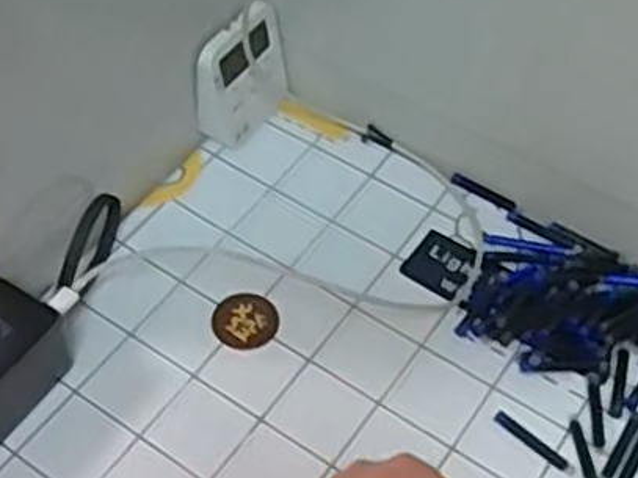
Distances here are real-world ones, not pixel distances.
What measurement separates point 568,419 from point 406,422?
0.306 feet

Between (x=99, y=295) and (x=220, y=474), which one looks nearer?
(x=220, y=474)

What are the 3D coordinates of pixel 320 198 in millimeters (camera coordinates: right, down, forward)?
(1, -27, 661)

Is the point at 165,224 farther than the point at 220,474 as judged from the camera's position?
Yes

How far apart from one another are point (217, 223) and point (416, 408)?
0.181 m

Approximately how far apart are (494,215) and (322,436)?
206 mm

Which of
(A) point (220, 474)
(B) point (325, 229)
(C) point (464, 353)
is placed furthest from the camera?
(B) point (325, 229)

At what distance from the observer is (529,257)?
0.630m

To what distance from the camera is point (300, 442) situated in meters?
0.542

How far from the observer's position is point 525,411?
0.564 m

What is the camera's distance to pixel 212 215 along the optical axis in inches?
25.33

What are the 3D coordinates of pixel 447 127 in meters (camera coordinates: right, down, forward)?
(0.087, -0.075, 0.671)

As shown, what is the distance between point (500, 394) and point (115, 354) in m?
0.227

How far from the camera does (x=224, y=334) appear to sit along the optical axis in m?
0.584

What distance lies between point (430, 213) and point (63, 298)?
0.250 m

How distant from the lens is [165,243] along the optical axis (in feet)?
2.045

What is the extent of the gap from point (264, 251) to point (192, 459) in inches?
6.02

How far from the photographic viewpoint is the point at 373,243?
2.095 feet

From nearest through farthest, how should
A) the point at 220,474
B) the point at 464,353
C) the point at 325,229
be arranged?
the point at 220,474 → the point at 464,353 → the point at 325,229

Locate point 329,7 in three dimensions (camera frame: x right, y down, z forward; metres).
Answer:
(0.007, -0.154, 0.658)

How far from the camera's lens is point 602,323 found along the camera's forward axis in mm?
598

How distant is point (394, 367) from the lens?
22.70 inches
